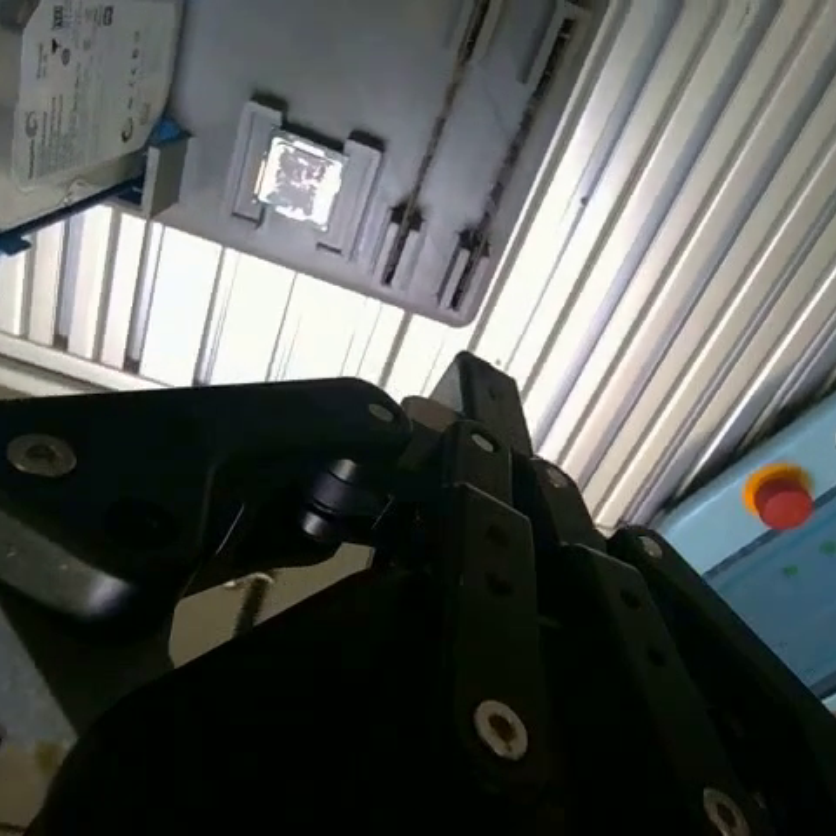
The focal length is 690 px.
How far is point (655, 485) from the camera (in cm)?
43.3
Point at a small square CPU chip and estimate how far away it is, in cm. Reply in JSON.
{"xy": [302, 178], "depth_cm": 32.2}
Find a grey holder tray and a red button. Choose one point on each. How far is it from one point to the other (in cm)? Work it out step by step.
Grey holder tray: at (331, 72), depth ≈ 30.8 cm
Red button: at (784, 498), depth ≈ 37.5 cm
Offset in the image plane ≈ 31.0 cm
Depth offset = 37.5 - 30.8 = 6.7 cm
Total distance = √(offset in the image plane² + depth offset²) = √(31.0² + 6.7²) = 31.7 cm
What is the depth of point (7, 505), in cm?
6.5
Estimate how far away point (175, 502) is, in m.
0.08
